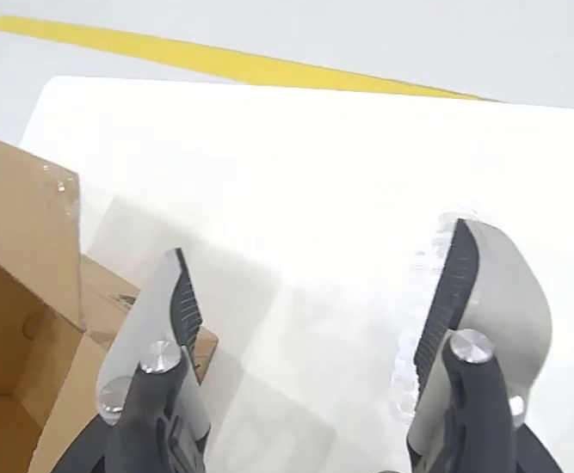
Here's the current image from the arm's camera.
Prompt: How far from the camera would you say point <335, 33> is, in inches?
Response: 53.0 inches

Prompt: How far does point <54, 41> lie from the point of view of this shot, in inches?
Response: 82.2 inches

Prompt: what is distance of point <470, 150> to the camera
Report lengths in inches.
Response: 14.2 inches

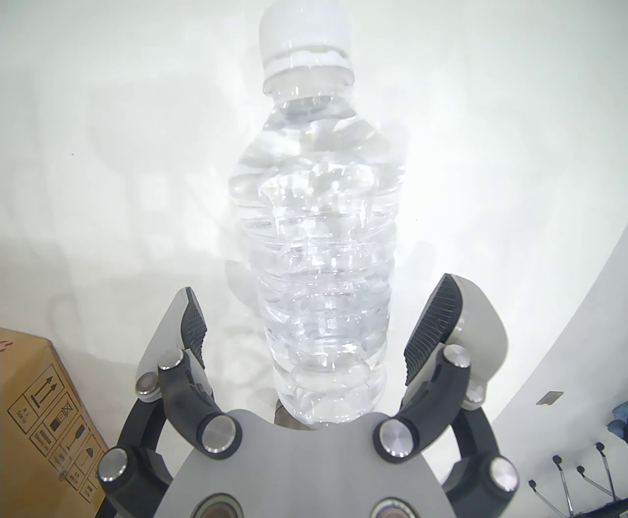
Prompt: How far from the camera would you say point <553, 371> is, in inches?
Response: 45.5 inches

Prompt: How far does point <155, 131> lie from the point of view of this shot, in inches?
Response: 4.7 inches

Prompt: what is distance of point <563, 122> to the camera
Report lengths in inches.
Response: 4.9 inches

